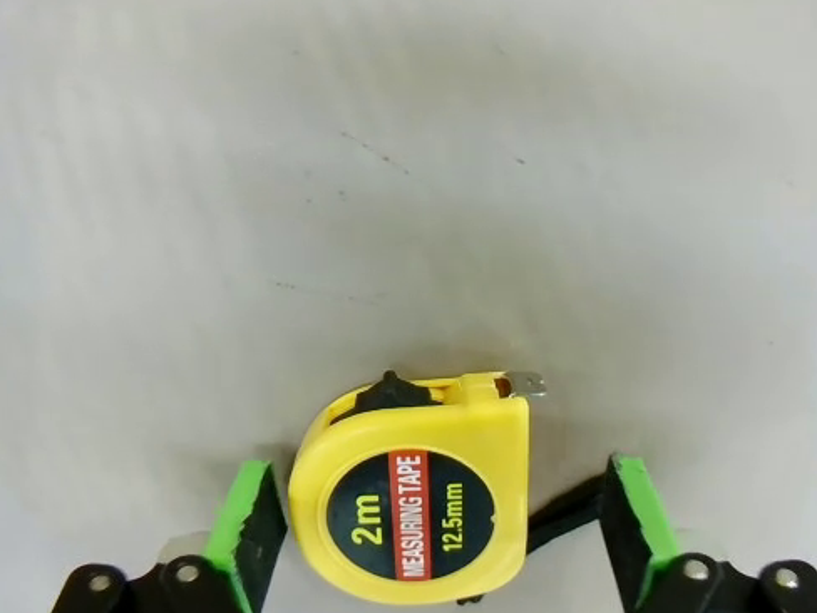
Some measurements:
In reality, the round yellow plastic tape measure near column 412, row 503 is 5.4 cm wide.
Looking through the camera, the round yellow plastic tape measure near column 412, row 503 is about 13.3 cm away.
